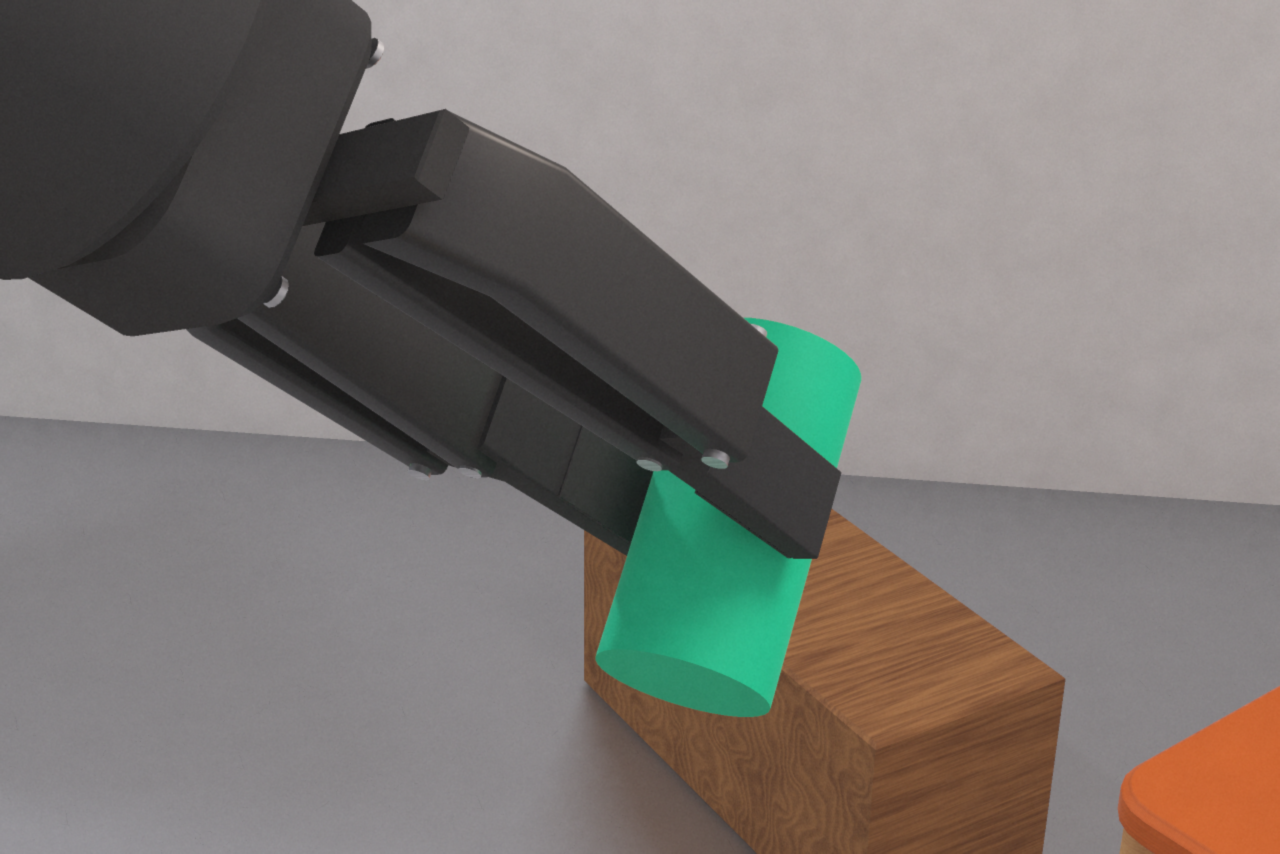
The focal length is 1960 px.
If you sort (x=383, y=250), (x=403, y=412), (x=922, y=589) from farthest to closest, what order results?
(x=922, y=589)
(x=403, y=412)
(x=383, y=250)

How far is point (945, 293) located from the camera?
97.90 inches

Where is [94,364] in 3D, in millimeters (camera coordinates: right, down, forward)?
(-747, -86, 2690)

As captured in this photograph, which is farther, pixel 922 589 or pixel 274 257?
pixel 922 589

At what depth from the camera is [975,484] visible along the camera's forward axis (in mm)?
2602

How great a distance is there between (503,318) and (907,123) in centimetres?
213.8

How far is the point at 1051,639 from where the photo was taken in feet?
7.45

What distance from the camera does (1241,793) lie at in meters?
1.27

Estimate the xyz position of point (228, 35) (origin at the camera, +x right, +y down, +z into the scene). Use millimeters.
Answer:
(-56, -53, 266)

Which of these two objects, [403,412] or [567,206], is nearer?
[567,206]

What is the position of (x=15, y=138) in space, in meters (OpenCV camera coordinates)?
(-0.081, -0.038, 0.256)

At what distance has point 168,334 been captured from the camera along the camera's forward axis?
8.710 ft

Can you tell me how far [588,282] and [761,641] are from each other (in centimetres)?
9.6

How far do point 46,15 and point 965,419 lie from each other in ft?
7.76

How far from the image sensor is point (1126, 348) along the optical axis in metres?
2.49

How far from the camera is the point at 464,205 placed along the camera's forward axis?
28.9 centimetres

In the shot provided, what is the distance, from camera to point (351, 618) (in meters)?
2.29

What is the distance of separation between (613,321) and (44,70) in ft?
0.31

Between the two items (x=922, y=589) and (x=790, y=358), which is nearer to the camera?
(x=790, y=358)

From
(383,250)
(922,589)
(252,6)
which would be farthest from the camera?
(922,589)

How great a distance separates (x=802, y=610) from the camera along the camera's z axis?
6.160 feet

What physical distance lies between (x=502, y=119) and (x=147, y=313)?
2.20m

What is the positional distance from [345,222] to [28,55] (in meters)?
0.06
